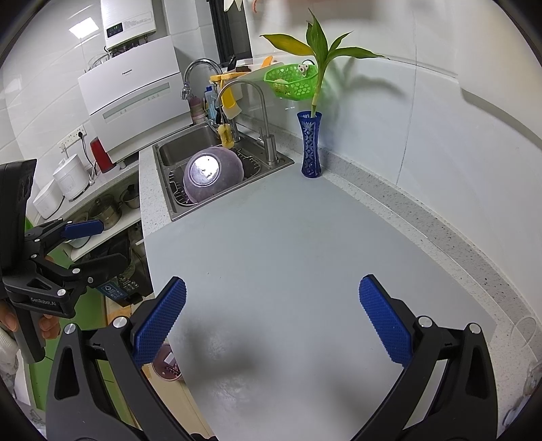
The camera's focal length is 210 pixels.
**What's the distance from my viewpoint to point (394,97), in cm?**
I'd estimate 29.2 centimeters.

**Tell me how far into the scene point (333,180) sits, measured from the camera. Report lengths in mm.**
I'd say 539 millimeters.

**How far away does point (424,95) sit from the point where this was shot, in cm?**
23.6 centimeters from the camera.

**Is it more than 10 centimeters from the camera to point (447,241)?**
Yes.

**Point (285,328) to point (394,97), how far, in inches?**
Close to 17.8 inches.

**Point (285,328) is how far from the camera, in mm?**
Roughly 294 millimeters.

